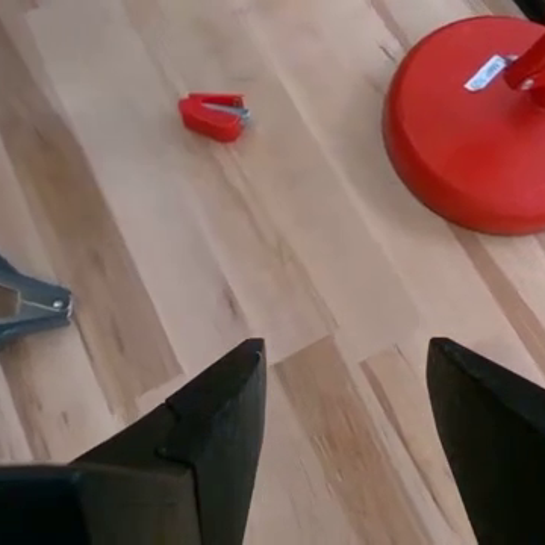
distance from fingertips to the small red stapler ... 23.6 cm
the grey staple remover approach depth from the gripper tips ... 14.9 cm
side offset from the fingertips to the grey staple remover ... 15.7 cm left
